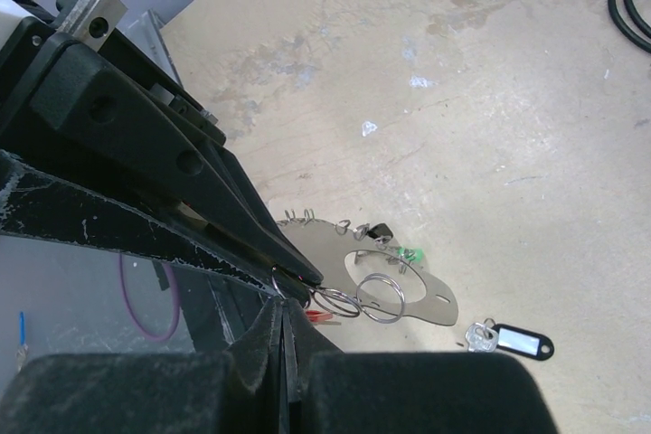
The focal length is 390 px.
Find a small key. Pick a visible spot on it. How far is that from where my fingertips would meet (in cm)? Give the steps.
Where the fingertips would meet: at (283, 292), depth ≈ 14.8 cm
Small key: at (482, 338), depth ≈ 34.2 cm
Forward = object depth - fingertip depth = 34.2 - 14.8 = 19.4 cm
Right of the fingertips ≈ 17.2 cm
Down from the fingertips ≈ 7.6 cm
Total distance = sqrt(forward^2 + right^2 + down^2) = sqrt(19.4^2 + 17.2^2 + 7.6^2) = 27.0 cm
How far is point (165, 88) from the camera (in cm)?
15.4
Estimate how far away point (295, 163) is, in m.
0.454
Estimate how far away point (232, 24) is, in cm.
53.5
